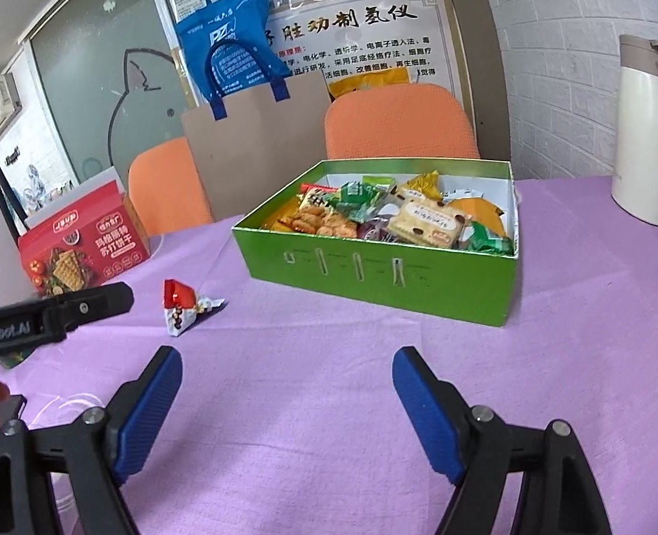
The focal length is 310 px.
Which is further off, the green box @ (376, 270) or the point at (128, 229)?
point at (128, 229)

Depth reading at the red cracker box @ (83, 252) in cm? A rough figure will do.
40

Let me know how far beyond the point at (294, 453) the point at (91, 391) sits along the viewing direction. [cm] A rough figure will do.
6

